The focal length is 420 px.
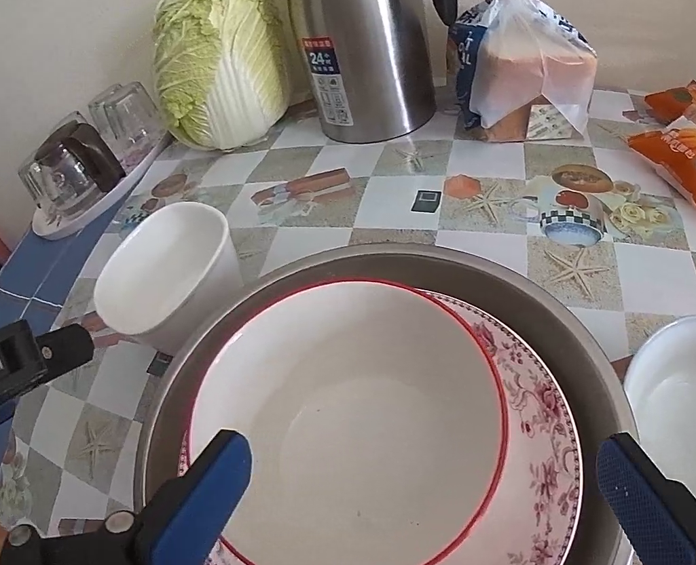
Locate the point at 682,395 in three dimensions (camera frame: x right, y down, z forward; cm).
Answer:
(17.5, 5.9, 16.3)

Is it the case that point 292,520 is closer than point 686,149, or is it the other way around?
point 292,520

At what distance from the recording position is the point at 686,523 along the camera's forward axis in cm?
4.9

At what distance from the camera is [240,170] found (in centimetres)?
42.4

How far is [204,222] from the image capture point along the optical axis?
29.8 centimetres

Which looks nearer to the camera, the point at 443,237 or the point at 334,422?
the point at 334,422

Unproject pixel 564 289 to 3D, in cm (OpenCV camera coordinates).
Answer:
(14.0, 0.4, 24.5)

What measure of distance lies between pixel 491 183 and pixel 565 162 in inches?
2.97

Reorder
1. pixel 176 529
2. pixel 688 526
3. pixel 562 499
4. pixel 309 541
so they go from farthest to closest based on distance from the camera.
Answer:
pixel 309 541, pixel 562 499, pixel 176 529, pixel 688 526

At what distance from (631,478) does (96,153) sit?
1.849ft

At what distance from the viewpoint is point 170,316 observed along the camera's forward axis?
236 mm

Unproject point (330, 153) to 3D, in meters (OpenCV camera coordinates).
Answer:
(-0.020, -0.129, 0.405)

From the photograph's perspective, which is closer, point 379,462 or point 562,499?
point 562,499

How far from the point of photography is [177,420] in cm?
19.7

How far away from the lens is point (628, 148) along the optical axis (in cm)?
31.4

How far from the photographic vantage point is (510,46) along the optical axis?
0.893ft

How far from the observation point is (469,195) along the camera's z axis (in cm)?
31.5

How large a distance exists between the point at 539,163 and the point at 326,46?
0.704 feet

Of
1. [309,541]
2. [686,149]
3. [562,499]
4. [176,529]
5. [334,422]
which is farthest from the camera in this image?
[686,149]

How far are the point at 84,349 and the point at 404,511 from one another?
16.2 centimetres

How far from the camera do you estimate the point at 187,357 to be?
0.700 ft

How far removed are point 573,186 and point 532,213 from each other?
2.01 inches

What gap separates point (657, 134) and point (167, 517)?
1.316ft
